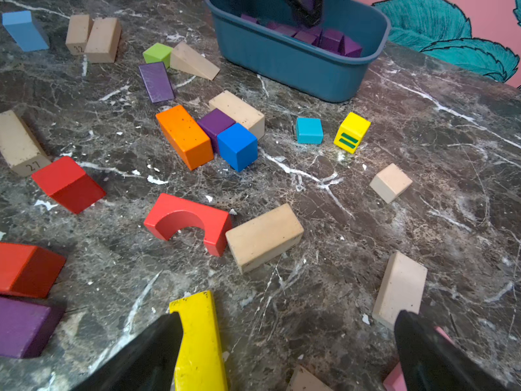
<question>Suppose a cable pulls the orange block at (184, 133) and the yellow bar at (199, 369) toward the lens at the same speed. Does the orange block at (184, 133) arrive first?</question>
<answer>no</answer>
<question>In the camera image, if the gripper moves a little to the left, is it moving toward or away from the yellow bar?</question>
<answer>toward</answer>
